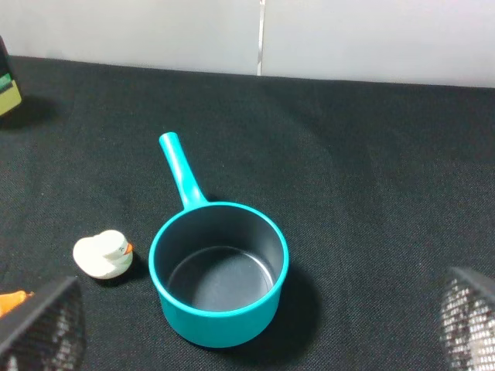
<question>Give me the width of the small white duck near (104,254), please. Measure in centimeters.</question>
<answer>It's about 5.0 cm across.</answer>
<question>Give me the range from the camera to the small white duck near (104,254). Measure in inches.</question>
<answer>16.1 in.</answer>
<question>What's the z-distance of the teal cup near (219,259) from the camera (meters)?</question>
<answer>That's 0.439 m.</answer>
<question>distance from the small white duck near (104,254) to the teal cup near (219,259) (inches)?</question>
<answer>They're about 4.0 in apart.</answer>
